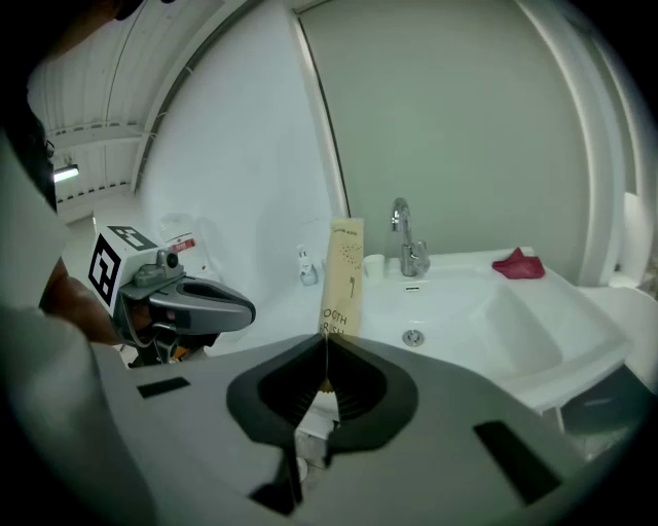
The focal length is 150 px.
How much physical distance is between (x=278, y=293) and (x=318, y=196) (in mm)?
415

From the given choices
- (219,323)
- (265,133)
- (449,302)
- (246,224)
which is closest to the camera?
(219,323)

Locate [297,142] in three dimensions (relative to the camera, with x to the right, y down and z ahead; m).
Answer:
(-0.132, -0.475, 0.535)

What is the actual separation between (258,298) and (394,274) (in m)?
0.854

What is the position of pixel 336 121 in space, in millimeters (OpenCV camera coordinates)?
(30, -655, 594)

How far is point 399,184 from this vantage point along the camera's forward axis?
1.994 ft

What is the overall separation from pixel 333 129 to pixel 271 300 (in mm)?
806

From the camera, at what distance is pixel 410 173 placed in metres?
0.573

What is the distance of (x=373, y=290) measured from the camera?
1.702ft

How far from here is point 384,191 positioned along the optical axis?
64.3 centimetres

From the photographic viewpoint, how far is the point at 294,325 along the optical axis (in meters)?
0.409

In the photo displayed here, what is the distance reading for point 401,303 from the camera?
476mm

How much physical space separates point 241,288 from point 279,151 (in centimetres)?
89.8

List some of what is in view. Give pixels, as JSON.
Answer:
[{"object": "box", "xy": [341, 275]}]

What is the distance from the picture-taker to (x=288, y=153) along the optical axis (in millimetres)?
565

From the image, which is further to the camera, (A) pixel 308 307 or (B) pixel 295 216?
(B) pixel 295 216

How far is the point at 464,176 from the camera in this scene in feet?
1.608

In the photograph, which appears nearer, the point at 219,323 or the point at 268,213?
the point at 219,323
